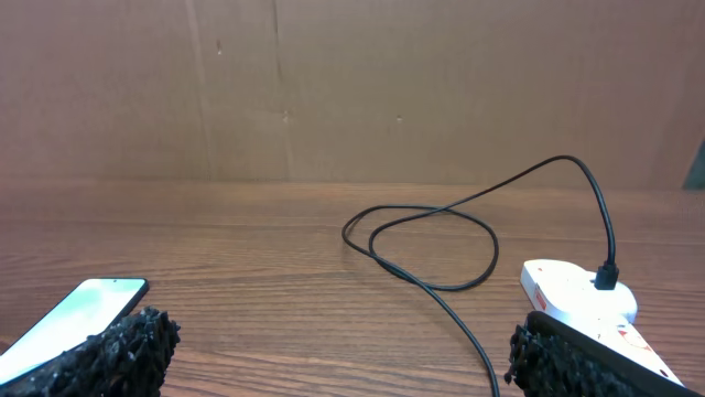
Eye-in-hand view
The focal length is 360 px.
- Distance of the spot at pixel (224, 104) from the lens?
- approximately 60.3 centimeters
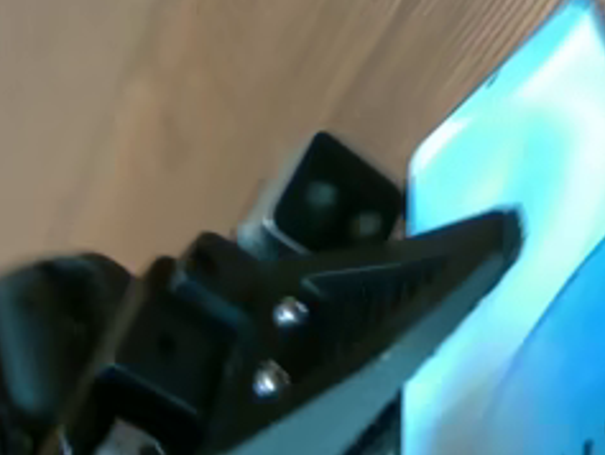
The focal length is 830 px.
- Distance of the spot at pixel (231, 83) from the lens?
- approximately 53.2 centimeters
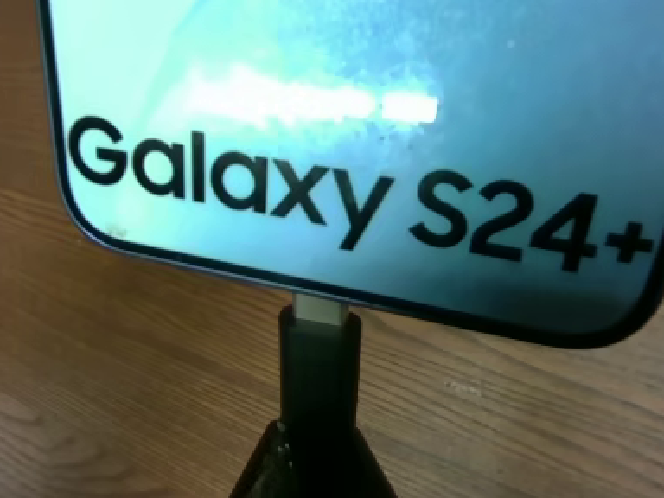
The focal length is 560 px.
- Distance of the spot at pixel (402, 459) from the lens?
- approximately 33.2 centimeters
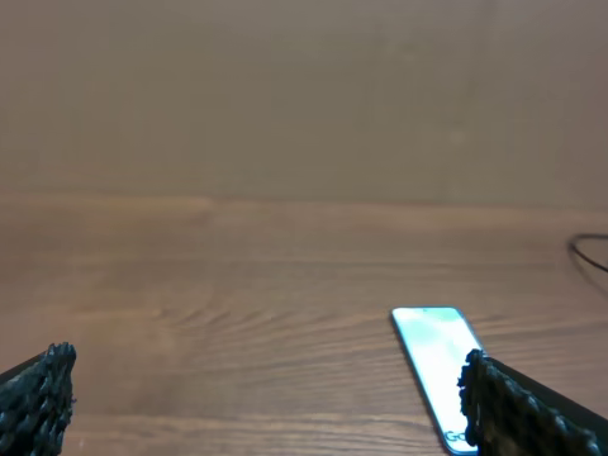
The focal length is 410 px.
- Distance of the spot at pixel (269, 298) from the lens?
- approximately 45.5 centimeters
